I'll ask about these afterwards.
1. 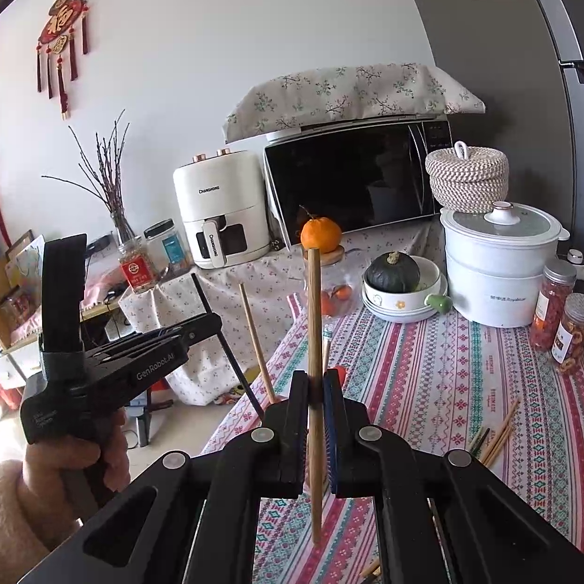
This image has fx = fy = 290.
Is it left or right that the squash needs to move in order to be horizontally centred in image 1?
left

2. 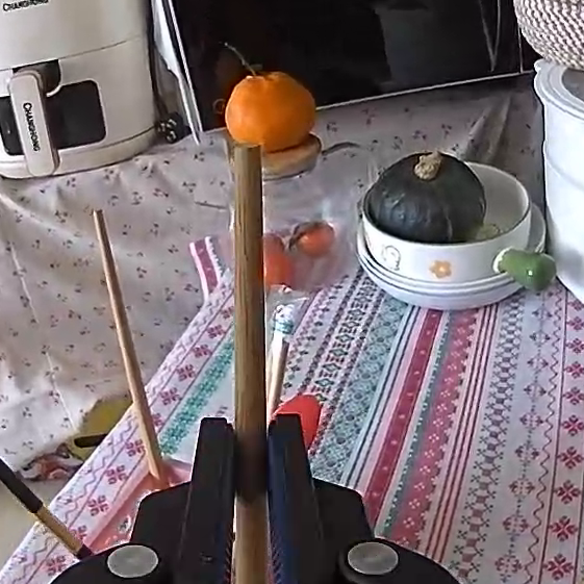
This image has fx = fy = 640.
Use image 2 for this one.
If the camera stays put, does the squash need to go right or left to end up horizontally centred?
left

